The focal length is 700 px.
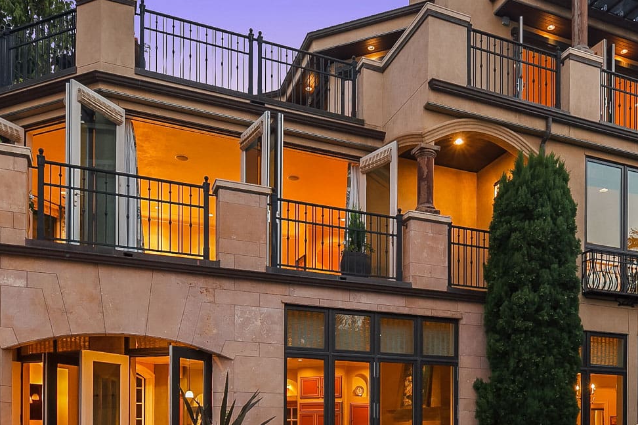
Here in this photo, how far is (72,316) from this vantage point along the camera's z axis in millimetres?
9350

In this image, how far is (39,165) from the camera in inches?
376

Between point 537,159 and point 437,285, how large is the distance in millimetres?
2763

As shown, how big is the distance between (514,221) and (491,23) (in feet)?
20.3

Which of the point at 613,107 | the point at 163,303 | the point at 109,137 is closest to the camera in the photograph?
the point at 163,303

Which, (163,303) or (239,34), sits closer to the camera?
(163,303)

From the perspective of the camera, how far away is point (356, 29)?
16.0m

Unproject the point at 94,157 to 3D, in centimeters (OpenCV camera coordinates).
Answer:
(-361, -87, 1171)

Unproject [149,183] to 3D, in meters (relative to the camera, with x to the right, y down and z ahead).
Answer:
(-3.20, -0.51, 13.67)

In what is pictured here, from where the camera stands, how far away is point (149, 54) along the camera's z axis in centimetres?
1254

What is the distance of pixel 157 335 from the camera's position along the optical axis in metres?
9.72

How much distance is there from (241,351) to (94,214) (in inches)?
111

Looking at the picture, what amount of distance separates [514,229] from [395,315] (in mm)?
2479

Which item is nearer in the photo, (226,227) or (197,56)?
(226,227)

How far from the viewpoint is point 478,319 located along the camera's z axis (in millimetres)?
11999

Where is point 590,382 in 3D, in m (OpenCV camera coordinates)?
(5.28, 3.31, 13.03)

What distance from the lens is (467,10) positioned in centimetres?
1560

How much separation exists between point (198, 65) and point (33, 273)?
5.22 meters

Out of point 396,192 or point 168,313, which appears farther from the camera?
point 396,192

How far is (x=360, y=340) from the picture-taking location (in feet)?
36.7

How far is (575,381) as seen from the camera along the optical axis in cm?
1117

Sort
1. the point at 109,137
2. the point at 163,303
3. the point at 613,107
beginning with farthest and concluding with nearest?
the point at 613,107 → the point at 109,137 → the point at 163,303

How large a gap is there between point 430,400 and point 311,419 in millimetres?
2174
